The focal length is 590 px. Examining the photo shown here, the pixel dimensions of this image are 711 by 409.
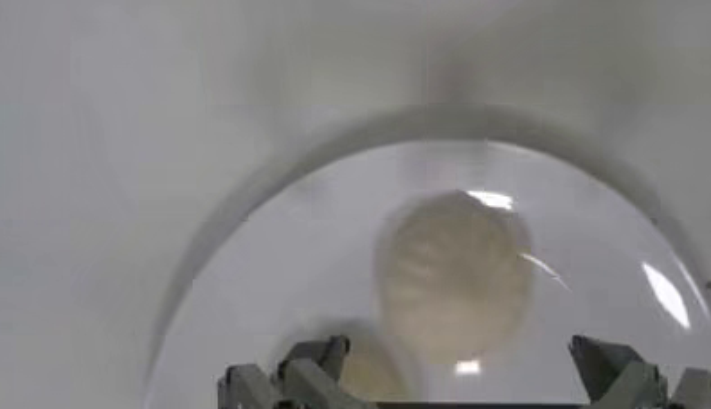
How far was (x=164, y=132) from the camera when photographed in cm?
32.3

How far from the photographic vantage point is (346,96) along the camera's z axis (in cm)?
32.1

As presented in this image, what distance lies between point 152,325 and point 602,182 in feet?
0.807

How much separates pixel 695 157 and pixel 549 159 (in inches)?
3.60

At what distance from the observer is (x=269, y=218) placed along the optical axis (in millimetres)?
307

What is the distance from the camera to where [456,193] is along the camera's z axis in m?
0.307

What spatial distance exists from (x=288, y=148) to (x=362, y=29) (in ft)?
0.250

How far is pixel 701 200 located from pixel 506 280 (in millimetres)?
124

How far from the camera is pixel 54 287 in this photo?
0.319 metres

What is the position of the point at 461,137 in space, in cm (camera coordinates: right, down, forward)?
(5.8, -3.6, 31.7)

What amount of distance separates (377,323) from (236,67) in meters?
0.154

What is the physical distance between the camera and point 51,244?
12.63 inches

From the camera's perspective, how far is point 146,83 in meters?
0.325

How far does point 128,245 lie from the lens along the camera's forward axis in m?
0.320

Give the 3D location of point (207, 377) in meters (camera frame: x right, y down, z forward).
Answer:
(-0.073, 0.087, 0.307)

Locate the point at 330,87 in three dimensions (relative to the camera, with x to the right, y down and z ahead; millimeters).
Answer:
(-13, -63, 322)

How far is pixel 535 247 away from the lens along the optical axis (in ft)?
1.007

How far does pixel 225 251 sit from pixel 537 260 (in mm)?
161
